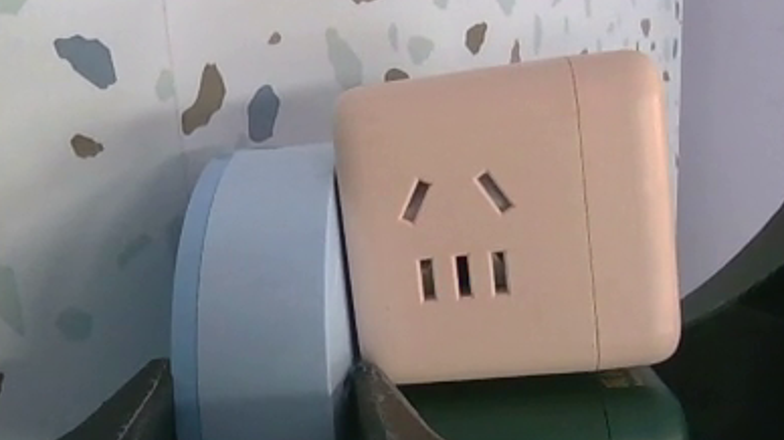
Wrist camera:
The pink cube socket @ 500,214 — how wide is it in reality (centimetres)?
Around 5.7 centimetres across.
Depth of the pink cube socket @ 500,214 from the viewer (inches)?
5.4 inches from the camera.
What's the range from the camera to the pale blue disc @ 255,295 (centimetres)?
It's about 13.4 centimetres away.
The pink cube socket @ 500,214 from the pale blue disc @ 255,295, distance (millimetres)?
Close to 44 millimetres.
